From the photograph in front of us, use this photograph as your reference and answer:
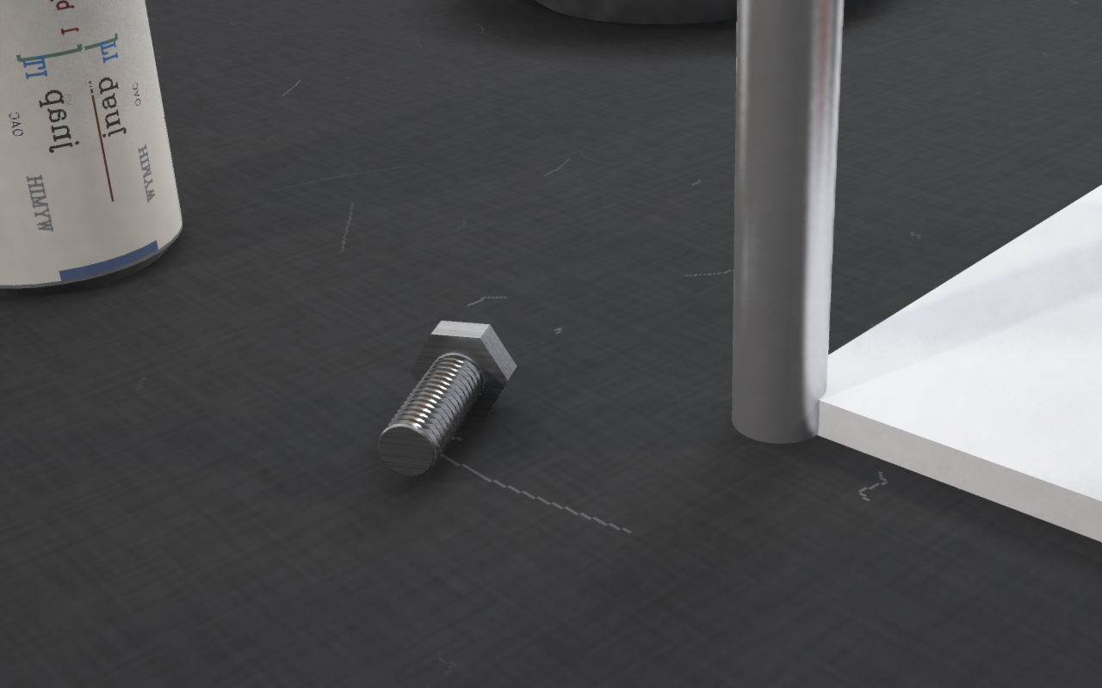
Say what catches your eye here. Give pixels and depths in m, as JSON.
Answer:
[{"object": "bolt", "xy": [445, 394], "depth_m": 0.285}]

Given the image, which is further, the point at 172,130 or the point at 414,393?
the point at 172,130

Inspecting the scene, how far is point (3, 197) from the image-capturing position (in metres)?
0.356

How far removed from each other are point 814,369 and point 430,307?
110 mm

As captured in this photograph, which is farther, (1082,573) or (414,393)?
(414,393)

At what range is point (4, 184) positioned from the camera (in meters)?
0.355

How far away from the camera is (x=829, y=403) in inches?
11.26

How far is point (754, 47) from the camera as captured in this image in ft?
0.841

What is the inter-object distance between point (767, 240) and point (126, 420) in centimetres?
14.3

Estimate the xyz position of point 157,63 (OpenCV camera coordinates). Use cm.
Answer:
(-15.8, -11.3, 57.9)

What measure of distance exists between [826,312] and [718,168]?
0.537 feet

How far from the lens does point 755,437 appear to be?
0.290m

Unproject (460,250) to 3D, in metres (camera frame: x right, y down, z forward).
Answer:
(-0.024, -0.025, 0.387)

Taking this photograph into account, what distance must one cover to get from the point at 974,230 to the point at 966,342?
3.39 inches

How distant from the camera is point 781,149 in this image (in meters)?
0.262

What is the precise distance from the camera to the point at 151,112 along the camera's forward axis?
14.81 inches

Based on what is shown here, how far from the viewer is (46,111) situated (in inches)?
13.78

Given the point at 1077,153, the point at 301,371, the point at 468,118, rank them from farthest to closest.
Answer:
the point at 468,118 > the point at 1077,153 > the point at 301,371
